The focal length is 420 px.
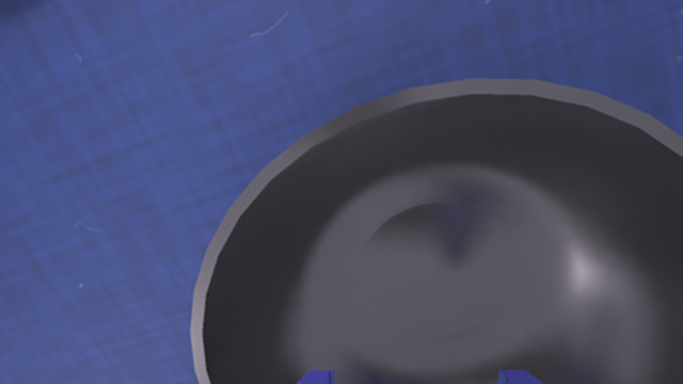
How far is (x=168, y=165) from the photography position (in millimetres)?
142

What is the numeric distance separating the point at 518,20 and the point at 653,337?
0.102m

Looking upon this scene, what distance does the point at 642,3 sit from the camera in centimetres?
11.9

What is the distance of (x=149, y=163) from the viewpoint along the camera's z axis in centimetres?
14.2

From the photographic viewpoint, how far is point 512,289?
0.481ft

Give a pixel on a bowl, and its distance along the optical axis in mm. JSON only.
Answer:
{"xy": [455, 245], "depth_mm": 142}

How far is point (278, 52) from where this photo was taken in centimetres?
12.9

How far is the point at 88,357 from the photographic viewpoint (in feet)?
0.559

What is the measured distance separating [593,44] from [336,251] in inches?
4.01

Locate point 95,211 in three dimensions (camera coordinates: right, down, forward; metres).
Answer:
(-0.088, 0.007, 0.149)

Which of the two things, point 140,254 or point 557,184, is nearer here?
point 557,184

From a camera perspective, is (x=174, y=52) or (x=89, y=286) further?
(x=89, y=286)

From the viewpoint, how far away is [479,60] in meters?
0.126

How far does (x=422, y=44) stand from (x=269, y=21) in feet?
0.153

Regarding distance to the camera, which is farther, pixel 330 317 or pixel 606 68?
pixel 330 317

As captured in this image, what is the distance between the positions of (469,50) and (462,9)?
0.47 inches

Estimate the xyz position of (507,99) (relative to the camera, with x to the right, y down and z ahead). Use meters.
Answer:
(0.037, -0.021, 0.094)

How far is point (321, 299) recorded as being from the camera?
148 millimetres
